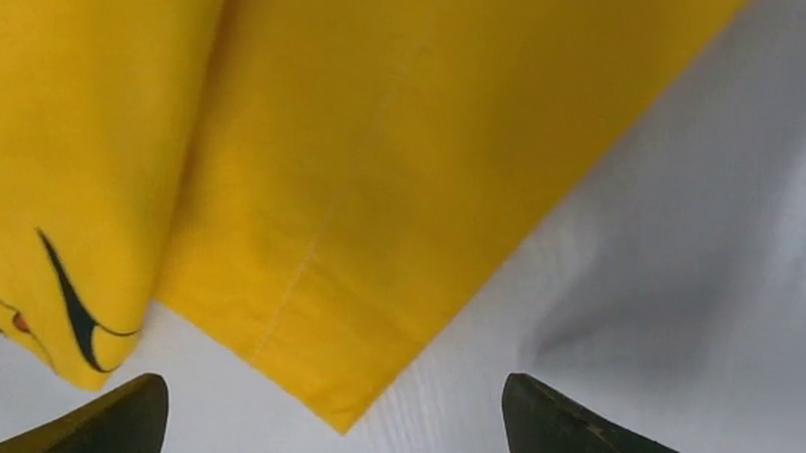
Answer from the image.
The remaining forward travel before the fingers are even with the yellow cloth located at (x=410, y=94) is 1.2 in.
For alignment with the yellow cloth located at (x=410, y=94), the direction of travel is right.
